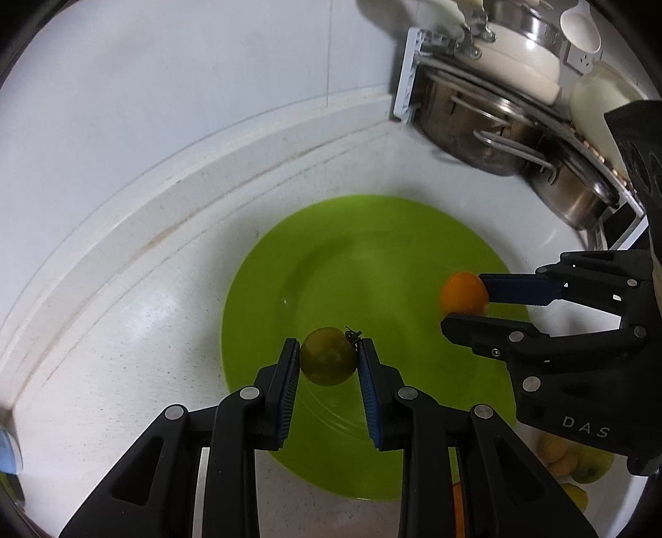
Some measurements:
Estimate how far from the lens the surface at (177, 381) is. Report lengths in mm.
roughly 140 mm
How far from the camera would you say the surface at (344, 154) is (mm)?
roughly 274 mm
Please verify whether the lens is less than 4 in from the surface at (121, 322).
no
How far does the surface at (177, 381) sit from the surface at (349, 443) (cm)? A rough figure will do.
roughly 12 cm
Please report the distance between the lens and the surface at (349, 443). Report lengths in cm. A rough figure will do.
roughly 12 cm
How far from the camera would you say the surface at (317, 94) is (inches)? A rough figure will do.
roughly 9 in
